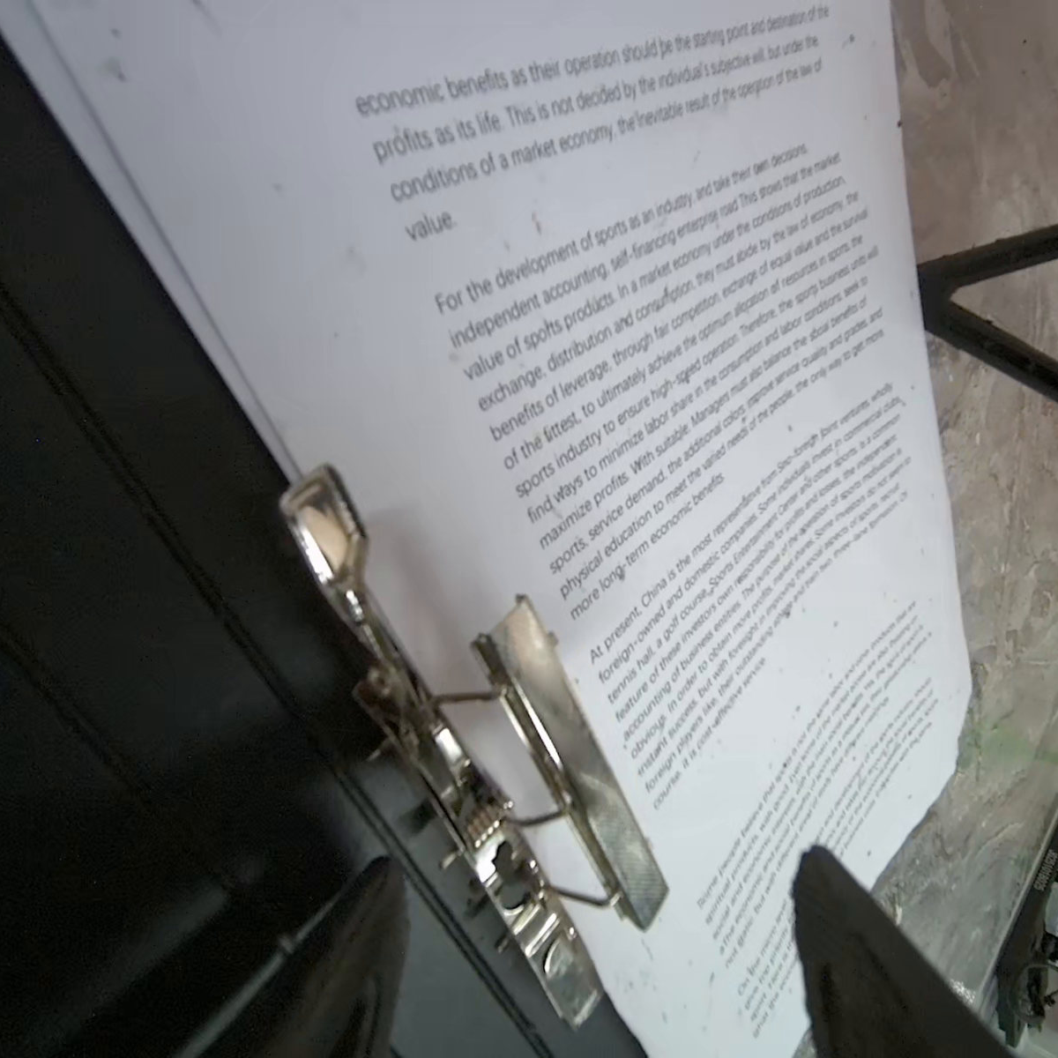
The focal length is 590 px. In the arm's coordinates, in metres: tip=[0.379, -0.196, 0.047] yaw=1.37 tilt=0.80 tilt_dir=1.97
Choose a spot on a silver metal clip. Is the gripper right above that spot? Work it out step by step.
Silver metal clip: at (466, 821)
Spot straight below the gripper: (503, 821)
Error right in the image ≈ -0.008 m
Error up in the image ≈ 0.004 m
Image right, in the arm's axes = (cos(yaw), sin(yaw)) = (cos(1.37), sin(1.37)) = (0.199, 0.980)
Image up, in the arm's axes = (-sin(yaw), cos(yaw)) = (-0.980, 0.199)
Move = error right × image right + error up × image up = -0.008 × (0.199, 0.980) + 0.004 × (-0.980, 0.199) = (-0.006, -0.007) m
New position = tip + move = (0.379, -0.196) + (-0.006, -0.007) = (0.373, -0.203) m
Distance to move = √((-0.006)² + (-0.007)²) = 0.009 m
Lined up (within 0.02 m)? 0.009 < 0.02, so yes
